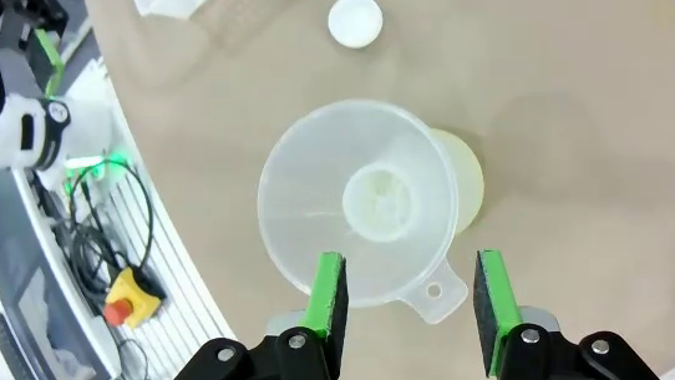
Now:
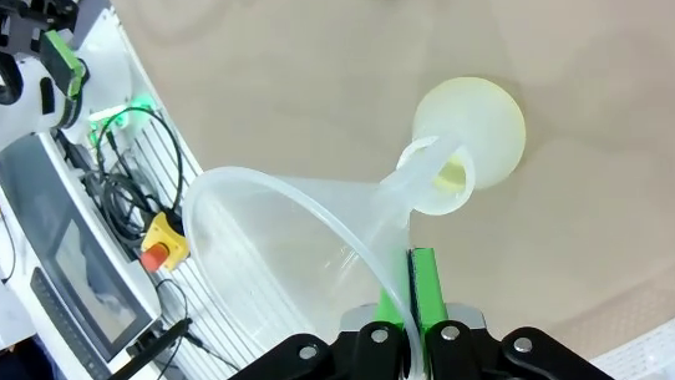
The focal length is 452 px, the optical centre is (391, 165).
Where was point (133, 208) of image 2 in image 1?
[101, 263]
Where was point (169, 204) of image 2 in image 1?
[137, 262]
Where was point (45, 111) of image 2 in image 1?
[23, 147]
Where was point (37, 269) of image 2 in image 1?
[0, 315]
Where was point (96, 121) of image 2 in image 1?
[72, 169]
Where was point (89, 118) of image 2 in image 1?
[65, 164]
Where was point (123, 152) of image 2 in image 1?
[96, 205]
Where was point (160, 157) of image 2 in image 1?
[131, 214]
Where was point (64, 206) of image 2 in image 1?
[32, 252]
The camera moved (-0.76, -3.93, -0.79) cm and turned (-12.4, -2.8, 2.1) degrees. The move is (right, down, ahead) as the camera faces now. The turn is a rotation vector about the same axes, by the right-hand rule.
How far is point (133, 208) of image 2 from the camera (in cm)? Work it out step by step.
Match in image 1: (101, 263)
Lens distortion: too large to triangulate
Depth by eye ≈ 76.2 cm
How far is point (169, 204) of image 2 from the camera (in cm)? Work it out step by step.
Match in image 1: (137, 262)
Lens distortion: too large to triangulate
Depth by eye ≈ 74.1 cm
